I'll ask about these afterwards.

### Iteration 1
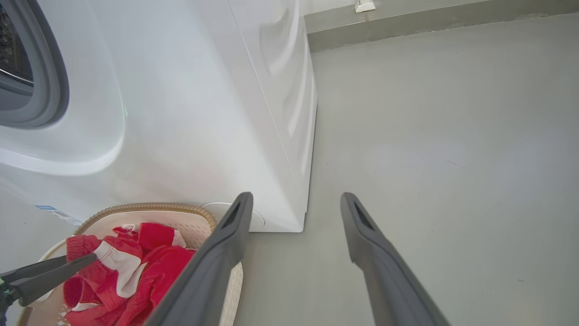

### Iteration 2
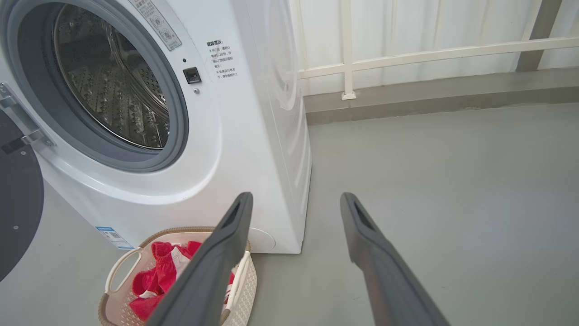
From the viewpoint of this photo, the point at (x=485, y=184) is 626mm away.
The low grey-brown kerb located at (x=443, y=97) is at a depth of 989mm.
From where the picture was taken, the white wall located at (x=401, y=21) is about 1011mm away.
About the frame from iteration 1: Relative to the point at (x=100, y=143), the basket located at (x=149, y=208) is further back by 76mm.
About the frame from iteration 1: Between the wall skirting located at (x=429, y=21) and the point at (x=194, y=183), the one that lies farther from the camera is the wall skirting located at (x=429, y=21).
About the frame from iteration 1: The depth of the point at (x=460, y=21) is 731mm.
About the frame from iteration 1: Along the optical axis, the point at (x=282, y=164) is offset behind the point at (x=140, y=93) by 98mm.
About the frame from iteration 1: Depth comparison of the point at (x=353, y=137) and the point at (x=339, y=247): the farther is the point at (x=353, y=137).
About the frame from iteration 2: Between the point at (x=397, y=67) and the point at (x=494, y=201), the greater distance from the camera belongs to the point at (x=397, y=67).
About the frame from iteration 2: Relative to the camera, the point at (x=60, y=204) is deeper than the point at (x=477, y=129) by 132mm.
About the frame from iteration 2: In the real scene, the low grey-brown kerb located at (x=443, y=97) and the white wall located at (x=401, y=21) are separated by 395mm, point to point.
